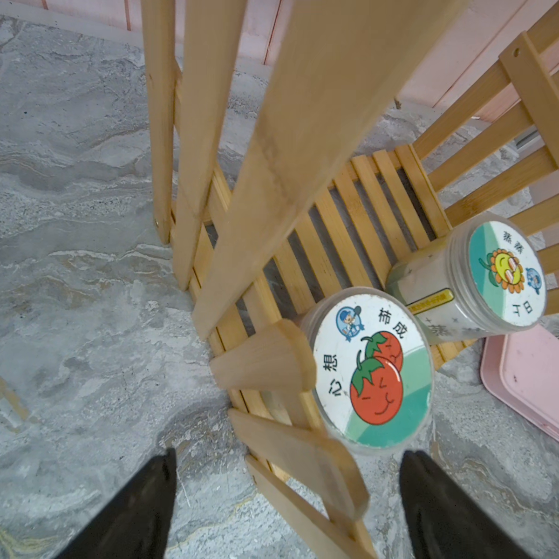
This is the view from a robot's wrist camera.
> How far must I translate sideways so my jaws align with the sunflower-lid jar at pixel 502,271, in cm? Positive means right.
+14.7
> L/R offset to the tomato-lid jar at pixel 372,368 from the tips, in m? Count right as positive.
+0.044
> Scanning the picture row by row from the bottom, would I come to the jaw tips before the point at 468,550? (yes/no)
No.
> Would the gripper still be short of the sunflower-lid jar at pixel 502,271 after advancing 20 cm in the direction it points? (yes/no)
No.
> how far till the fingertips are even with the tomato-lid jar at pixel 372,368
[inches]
2.6
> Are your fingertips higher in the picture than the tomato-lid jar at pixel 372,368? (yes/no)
No.
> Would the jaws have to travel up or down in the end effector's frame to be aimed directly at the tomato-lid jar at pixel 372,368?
down
